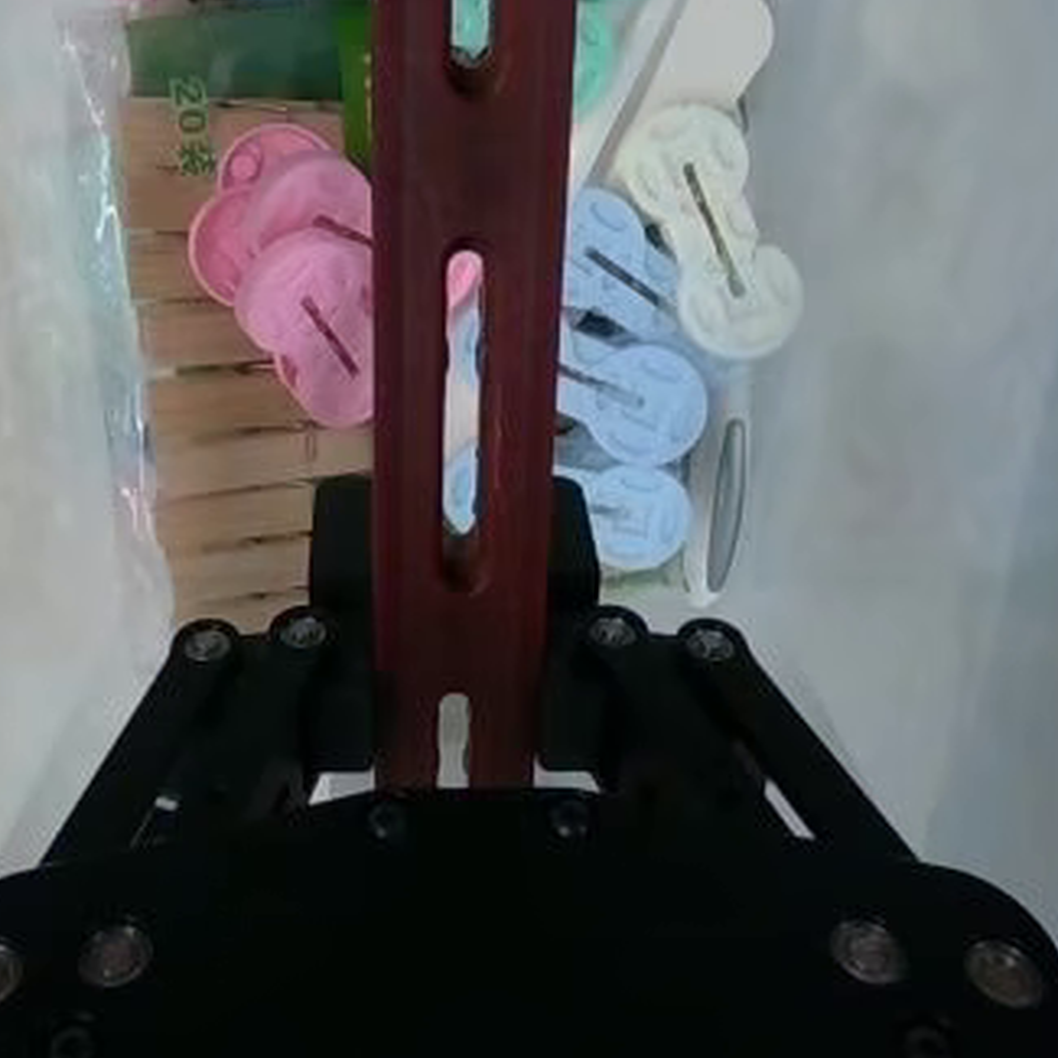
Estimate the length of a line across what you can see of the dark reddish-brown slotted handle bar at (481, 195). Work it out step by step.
Actual size ≈ 2.0 cm
Endpoints: (375, 195), (561, 195)
Apparent size = 561 - 375 = 186 px
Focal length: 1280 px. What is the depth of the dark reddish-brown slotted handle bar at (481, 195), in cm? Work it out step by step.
Depth = focal length · actual size / apparent size = 1280 · 2.0 / 186 = 13.8 cm
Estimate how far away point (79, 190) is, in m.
0.286
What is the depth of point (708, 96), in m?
0.267
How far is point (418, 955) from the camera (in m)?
0.109
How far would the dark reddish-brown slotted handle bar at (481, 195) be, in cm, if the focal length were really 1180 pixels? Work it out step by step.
Depth = focal length · actual size / apparent size = 1180 · 2.0 / 186 = 12.7 cm
